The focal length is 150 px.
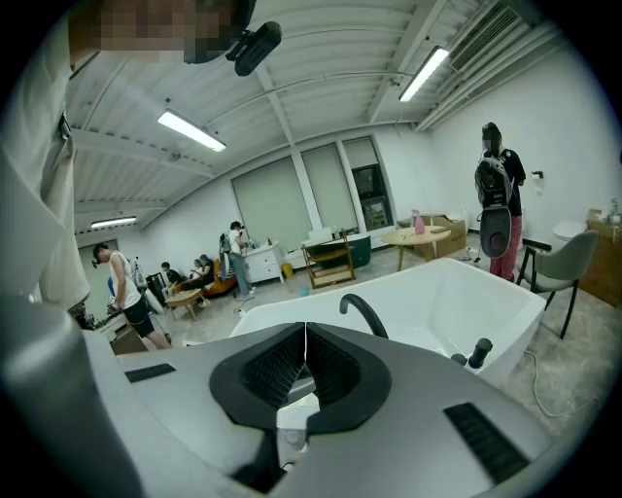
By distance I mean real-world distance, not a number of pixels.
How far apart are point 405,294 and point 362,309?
81.4 cm

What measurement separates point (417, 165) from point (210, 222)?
196.28 inches

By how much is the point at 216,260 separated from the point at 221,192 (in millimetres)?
1640

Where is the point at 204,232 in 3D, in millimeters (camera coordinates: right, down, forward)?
(-2626, -434, 3239)

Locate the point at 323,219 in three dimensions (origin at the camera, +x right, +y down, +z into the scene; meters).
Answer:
(0.299, -0.664, 3.116)

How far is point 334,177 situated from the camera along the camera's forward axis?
2.933m

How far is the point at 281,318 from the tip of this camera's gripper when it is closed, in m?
0.974

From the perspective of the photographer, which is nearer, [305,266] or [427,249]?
[427,249]

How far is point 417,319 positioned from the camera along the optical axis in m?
0.843

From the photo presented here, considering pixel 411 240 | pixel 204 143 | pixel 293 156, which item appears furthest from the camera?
pixel 293 156

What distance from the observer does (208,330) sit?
1823mm

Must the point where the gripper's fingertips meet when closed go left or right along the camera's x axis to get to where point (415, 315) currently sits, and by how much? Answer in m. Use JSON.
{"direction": "right", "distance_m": 0.745}

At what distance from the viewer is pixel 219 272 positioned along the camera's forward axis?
122.07 inches

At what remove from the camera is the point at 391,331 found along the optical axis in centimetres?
86.9

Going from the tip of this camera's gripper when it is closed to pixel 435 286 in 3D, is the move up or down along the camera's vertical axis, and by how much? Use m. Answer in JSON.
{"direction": "down", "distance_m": 0.195}

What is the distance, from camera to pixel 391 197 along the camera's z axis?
9.318ft

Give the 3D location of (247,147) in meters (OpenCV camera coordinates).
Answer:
(-1.233, -2.052, 2.465)

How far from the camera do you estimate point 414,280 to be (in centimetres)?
85.0

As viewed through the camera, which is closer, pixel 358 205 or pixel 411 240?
pixel 411 240

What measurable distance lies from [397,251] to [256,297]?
9.389 ft

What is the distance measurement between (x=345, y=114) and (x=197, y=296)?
173.94 inches

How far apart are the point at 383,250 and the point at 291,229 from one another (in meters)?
2.058

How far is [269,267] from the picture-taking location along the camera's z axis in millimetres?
2848

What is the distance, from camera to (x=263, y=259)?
280.7 cm

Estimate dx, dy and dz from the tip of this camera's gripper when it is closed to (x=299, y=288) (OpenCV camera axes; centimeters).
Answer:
(-15.2, 59.3, 233.3)

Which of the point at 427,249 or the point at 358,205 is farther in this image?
the point at 358,205

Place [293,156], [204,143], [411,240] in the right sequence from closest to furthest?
[411,240]
[204,143]
[293,156]
